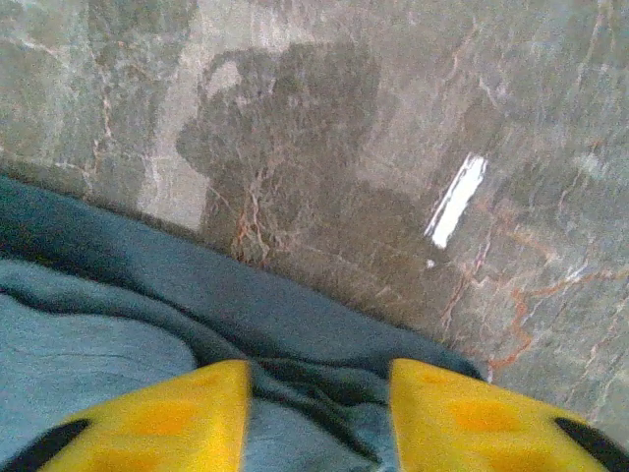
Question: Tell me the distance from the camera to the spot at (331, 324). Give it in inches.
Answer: Roughly 3.8 inches

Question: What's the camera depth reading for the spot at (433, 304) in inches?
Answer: Roughly 4.1 inches

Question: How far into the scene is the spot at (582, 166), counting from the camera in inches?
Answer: Roughly 3.6 inches

